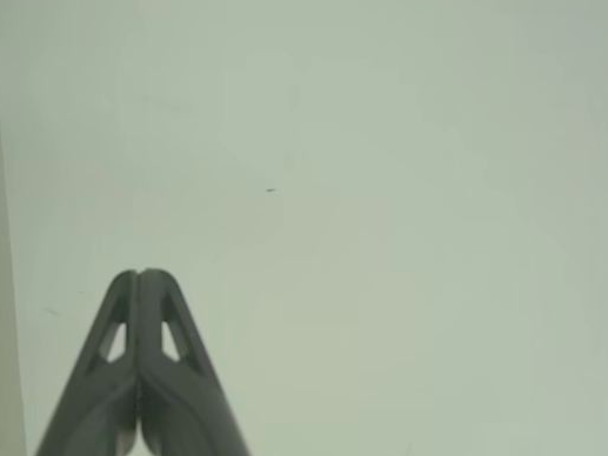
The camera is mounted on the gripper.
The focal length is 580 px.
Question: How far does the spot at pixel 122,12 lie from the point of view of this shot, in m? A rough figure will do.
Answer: roughly 0.46 m

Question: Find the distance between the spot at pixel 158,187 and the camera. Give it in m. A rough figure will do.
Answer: roughly 0.52 m

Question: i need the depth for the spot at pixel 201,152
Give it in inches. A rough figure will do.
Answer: roughly 20 in

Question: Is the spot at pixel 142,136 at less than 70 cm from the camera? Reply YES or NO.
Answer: YES

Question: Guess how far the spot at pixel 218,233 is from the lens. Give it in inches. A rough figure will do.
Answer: roughly 22 in

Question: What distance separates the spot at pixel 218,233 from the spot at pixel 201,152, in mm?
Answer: roughly 81 mm

